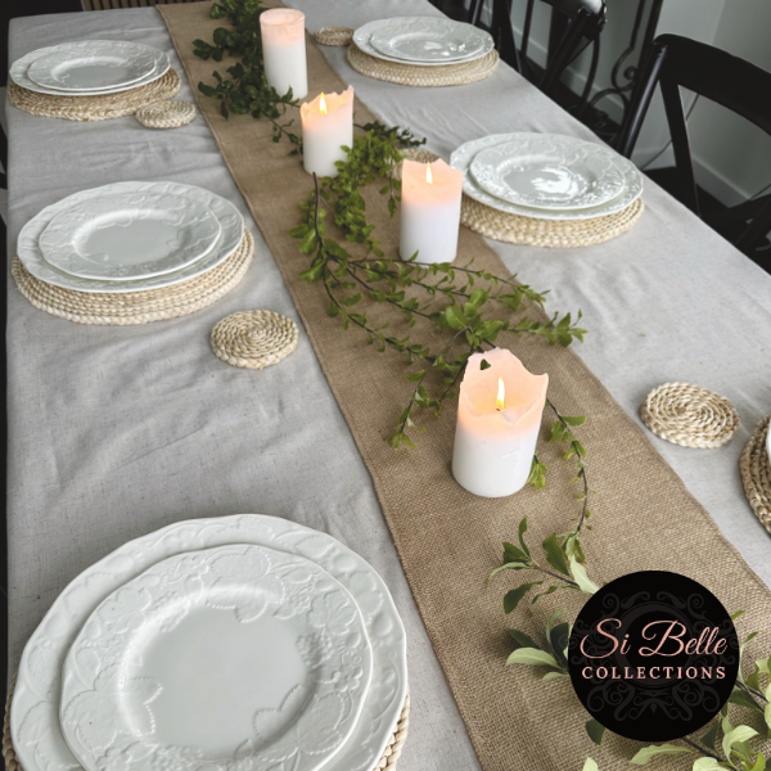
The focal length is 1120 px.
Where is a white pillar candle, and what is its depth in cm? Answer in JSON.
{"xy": [497, 424], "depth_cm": 99.3}
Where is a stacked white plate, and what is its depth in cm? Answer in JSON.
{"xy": [130, 237], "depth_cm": 131.0}
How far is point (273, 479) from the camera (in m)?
1.072
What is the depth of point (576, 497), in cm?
105.2
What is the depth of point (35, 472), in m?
1.075
